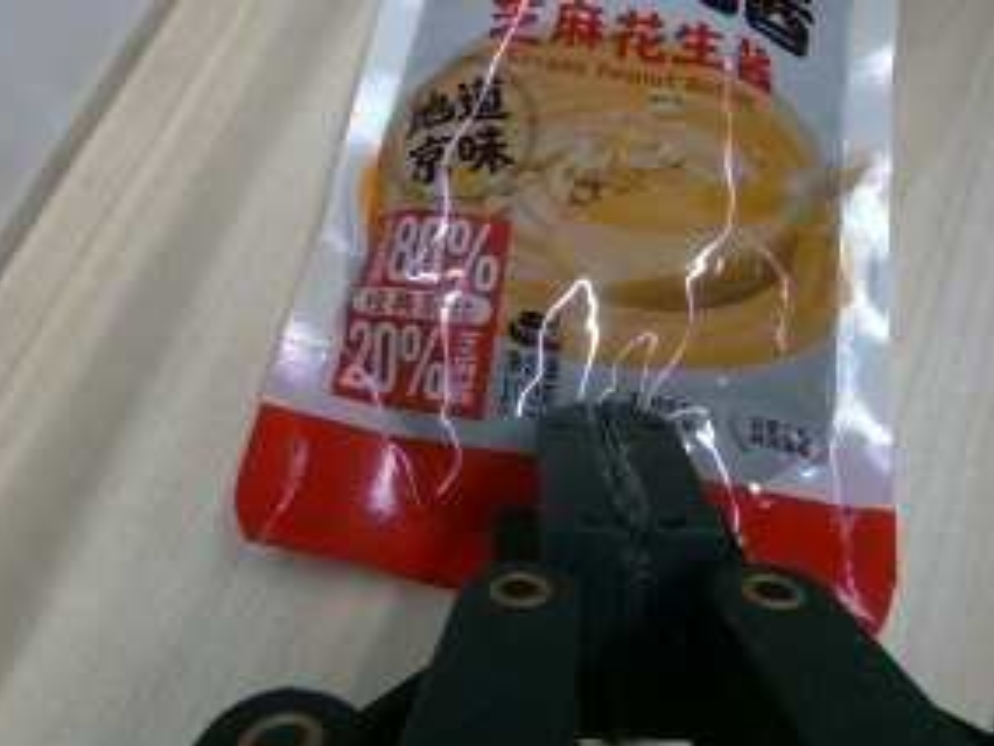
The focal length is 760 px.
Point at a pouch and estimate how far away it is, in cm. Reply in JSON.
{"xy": [614, 264], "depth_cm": 11.1}
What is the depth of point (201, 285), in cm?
12.3
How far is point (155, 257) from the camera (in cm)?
12.4
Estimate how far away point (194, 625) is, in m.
0.106
